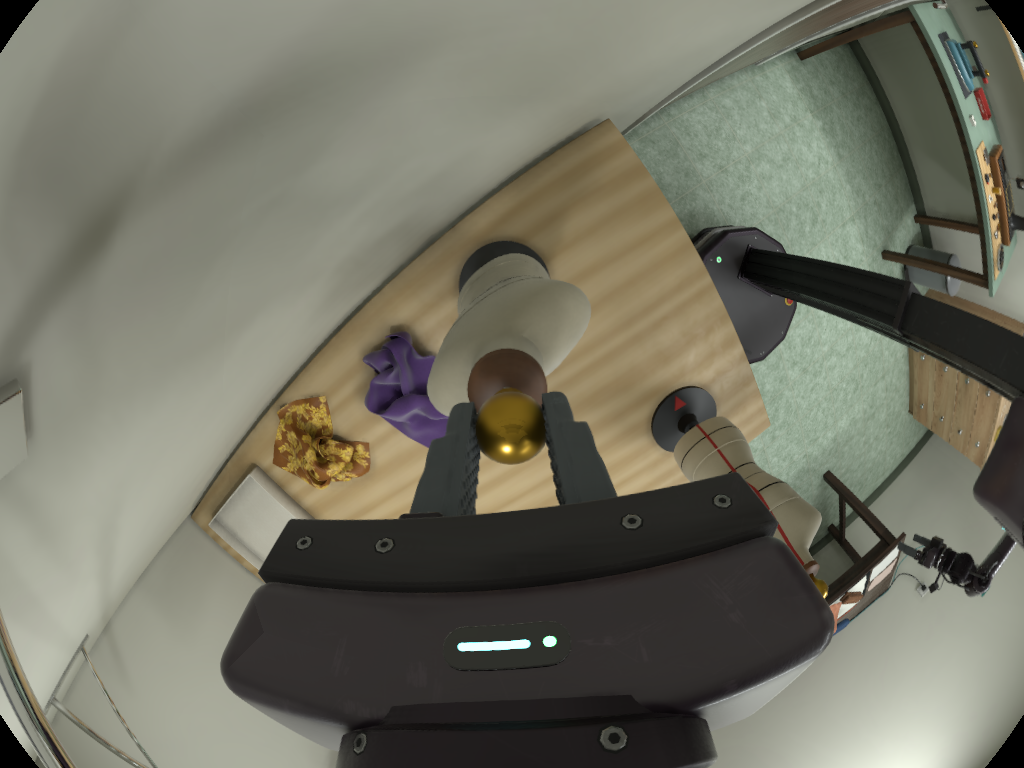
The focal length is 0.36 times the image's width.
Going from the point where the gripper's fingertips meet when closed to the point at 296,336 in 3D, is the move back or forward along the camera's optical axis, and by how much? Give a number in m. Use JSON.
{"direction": "forward", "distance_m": 0.212}

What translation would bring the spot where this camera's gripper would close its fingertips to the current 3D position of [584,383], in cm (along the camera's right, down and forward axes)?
(12.7, -1.6, 47.1)

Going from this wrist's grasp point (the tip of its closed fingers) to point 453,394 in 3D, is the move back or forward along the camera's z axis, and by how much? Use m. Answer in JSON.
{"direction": "forward", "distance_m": 0.075}

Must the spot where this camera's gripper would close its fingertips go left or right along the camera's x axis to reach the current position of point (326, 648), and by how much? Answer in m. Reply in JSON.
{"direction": "left", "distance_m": 0.030}

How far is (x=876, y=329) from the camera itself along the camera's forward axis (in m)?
0.58

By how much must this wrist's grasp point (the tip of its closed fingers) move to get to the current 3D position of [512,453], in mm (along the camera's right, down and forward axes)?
(1, 12, -22)

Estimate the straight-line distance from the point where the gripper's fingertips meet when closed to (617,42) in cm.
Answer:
26.6

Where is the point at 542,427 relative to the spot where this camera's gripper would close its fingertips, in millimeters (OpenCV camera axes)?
(13, 3, -17)

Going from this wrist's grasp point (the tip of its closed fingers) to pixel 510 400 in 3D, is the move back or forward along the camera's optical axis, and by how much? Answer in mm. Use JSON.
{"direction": "back", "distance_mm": 18}

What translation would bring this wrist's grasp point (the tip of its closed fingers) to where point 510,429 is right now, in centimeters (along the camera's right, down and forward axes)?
(0.0, 0.3, -2.4)

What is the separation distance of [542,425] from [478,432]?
0.03m

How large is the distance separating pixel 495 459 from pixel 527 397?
0.03 meters

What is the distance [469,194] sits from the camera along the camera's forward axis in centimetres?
43.1

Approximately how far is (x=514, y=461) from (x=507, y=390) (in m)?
0.04

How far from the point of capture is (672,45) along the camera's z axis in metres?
0.23

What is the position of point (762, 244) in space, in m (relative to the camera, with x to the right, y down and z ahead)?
(0.874, -0.487, 1.010)

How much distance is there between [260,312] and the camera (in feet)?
0.68

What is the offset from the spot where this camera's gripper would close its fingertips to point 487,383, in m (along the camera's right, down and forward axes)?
(-0.012, -0.015, 0.023)

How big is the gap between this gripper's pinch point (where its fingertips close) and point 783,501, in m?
0.42

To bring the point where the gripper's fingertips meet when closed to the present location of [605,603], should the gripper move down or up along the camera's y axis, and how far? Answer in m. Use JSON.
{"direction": "down", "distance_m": 0.020}
